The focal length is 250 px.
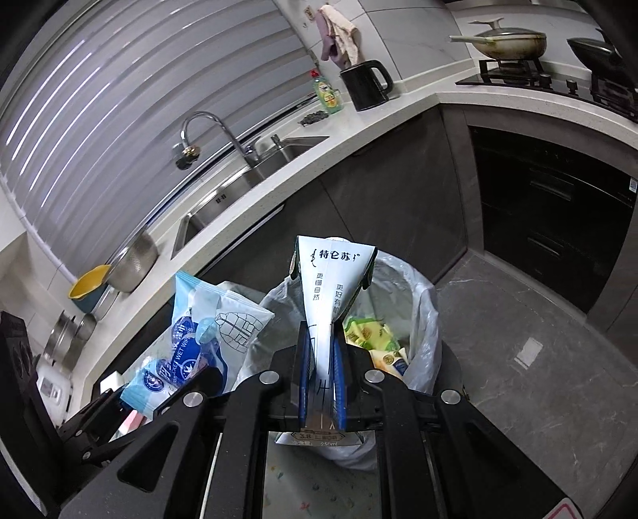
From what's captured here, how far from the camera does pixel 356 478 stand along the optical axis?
0.252 metres

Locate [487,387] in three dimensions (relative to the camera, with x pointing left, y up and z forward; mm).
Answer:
(-601, -429, 665)

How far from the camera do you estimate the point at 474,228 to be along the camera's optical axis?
3.002 ft

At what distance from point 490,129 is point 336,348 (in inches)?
31.35

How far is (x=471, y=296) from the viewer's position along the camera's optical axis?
36.63 inches

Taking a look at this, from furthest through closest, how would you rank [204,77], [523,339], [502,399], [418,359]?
[204,77] → [523,339] → [502,399] → [418,359]

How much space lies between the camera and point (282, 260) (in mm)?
650

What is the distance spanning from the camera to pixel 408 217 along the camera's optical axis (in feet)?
2.551

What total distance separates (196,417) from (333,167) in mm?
614

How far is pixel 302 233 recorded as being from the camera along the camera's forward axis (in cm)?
64.0

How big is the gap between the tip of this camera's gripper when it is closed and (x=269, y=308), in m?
0.236

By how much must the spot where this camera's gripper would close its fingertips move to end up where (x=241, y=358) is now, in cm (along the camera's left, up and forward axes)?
(5.5, -2.4, 2.5)

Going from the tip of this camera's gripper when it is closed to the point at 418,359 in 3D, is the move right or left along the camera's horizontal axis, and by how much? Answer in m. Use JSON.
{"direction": "right", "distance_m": 0.089}

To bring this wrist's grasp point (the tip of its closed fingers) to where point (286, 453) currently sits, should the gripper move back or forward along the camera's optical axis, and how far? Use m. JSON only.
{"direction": "forward", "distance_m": 0.077}

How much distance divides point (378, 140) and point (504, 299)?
2.686 feet

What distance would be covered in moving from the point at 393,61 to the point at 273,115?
60.2 cm

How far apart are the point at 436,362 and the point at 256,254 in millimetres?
502

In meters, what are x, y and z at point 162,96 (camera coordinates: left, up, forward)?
(0.688, 0.747, 0.708)

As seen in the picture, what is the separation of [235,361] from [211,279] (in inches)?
18.91

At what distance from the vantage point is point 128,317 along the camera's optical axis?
1.745ft

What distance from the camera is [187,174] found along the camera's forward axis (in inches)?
37.06

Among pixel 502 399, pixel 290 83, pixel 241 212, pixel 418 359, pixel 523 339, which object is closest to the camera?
pixel 418 359

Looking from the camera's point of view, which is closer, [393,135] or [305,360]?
[305,360]

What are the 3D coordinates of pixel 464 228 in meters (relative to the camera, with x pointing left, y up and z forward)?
(-0.640, 0.180, 0.958)

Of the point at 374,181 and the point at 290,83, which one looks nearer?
the point at 374,181

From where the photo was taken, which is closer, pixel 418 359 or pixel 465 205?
pixel 418 359

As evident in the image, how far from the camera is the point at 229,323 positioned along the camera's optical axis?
0.153 m
